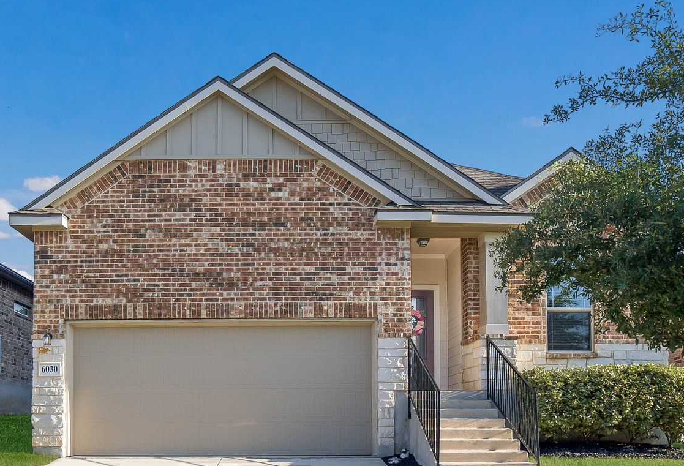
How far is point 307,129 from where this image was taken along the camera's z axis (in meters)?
14.8

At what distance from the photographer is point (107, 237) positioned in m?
12.1

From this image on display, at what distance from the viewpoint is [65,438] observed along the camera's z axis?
11.9 m

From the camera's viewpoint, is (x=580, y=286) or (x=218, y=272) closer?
(x=580, y=286)

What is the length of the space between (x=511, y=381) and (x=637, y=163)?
569 centimetres

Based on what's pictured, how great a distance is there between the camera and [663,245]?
19.2 ft

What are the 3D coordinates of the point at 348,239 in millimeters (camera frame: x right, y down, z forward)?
(100, 111, 12258)

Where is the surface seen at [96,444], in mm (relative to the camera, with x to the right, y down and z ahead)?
(-3990, 3433, 12101)

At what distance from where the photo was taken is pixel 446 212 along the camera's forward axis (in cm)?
1281

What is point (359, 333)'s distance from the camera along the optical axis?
1244cm

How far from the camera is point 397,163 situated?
14378mm

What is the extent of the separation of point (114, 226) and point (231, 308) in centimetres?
233

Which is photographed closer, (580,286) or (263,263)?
(580,286)

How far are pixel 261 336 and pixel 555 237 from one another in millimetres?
6548

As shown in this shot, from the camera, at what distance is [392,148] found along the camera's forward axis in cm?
1440

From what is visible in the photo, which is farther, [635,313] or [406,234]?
[406,234]

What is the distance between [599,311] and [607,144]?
1.75 m

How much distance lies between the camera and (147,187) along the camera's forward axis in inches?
483

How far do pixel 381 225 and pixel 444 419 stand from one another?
3.23m

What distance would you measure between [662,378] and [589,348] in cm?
181

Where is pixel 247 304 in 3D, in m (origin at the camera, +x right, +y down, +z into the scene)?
(-1.52, 1.15, 12.04)
